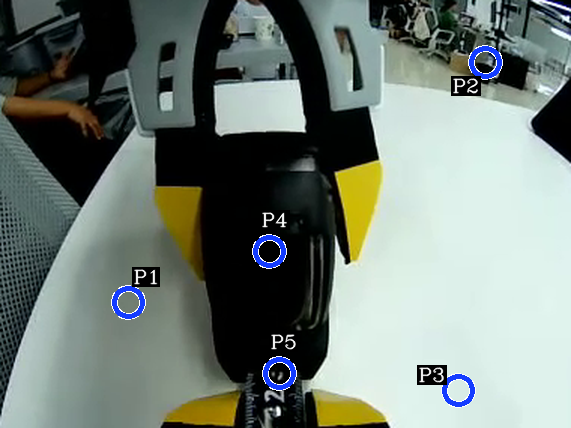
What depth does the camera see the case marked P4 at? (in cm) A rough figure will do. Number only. 9
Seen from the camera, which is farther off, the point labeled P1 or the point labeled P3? point labeled P1
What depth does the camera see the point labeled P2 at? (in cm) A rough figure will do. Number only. 351
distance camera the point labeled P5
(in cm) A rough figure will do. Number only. 11
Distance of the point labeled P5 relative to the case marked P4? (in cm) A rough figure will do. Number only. 5
